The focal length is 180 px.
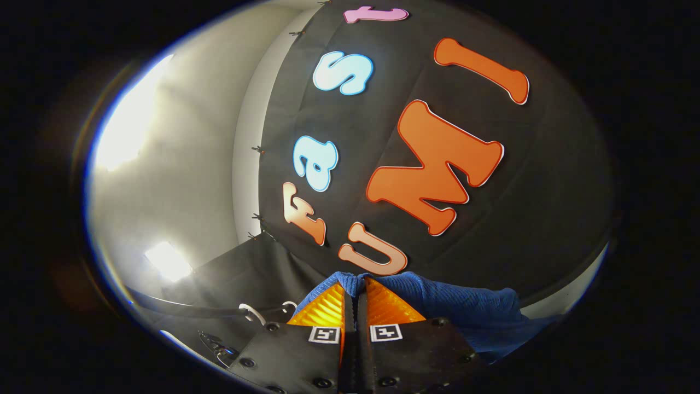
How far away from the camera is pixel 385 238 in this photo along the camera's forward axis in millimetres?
641

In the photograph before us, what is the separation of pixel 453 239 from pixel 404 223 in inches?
7.23

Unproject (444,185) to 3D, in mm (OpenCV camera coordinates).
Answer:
(268, -51, 453)

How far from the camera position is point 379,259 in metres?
0.709

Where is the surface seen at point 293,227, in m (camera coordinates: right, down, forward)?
(-0.336, 0.170, 0.968)

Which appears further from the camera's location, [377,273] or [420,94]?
[377,273]

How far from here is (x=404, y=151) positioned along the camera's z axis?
1.580ft

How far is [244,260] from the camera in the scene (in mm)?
979

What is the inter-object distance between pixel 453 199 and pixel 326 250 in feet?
2.184

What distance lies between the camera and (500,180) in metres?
0.355

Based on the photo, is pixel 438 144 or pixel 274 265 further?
pixel 274 265

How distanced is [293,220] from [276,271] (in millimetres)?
488

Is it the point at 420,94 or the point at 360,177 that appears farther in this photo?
the point at 360,177

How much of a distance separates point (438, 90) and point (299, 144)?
0.600 meters

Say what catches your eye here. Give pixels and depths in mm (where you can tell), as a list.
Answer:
- blue garment [465, 311]: 103 mm
- rail [186, 311]

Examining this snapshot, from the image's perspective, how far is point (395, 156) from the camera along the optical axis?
0.506 meters

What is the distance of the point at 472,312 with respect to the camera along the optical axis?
0.328ft

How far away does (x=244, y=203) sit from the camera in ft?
4.238
